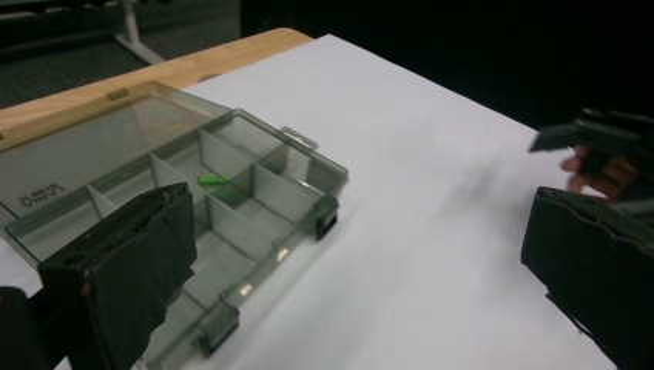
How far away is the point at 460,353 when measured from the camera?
23.8 centimetres

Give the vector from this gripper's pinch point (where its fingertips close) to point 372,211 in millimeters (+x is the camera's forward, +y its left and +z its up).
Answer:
(205, -33, -18)

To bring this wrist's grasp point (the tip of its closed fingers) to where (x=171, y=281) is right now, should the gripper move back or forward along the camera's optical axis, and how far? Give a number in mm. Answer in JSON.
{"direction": "back", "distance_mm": 37}

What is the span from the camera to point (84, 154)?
0.291 meters

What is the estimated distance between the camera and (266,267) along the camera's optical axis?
228mm

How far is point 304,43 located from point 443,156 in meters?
0.304

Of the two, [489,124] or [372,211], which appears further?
[489,124]

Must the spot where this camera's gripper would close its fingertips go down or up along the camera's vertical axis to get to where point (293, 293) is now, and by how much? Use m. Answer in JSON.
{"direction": "down", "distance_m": 0.072}

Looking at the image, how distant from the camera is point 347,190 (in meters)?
0.332

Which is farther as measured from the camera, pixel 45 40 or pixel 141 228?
pixel 45 40

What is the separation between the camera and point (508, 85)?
70.8cm

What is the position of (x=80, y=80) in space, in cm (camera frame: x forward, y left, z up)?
(140.4, 104.1, 44.2)

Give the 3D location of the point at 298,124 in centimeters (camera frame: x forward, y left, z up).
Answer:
(39.5, 3.4, 7.2)

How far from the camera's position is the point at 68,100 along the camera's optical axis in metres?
0.375

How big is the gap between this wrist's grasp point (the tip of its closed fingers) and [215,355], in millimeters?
157

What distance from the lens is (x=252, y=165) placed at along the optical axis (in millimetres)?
272

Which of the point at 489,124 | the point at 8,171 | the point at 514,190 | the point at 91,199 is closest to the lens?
the point at 91,199

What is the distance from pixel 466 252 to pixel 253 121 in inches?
9.15

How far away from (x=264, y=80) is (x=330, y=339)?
34.1 centimetres

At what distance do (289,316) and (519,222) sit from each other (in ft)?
0.853

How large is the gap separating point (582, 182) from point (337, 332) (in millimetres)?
274

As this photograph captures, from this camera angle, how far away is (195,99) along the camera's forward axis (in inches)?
13.88

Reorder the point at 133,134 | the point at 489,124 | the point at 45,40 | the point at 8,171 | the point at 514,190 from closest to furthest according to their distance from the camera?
1. the point at 8,171
2. the point at 133,134
3. the point at 514,190
4. the point at 489,124
5. the point at 45,40

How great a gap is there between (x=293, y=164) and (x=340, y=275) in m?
0.113

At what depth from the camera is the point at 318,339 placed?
0.738ft

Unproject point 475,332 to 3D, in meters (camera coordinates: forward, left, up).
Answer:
(0.252, -0.113, -0.111)
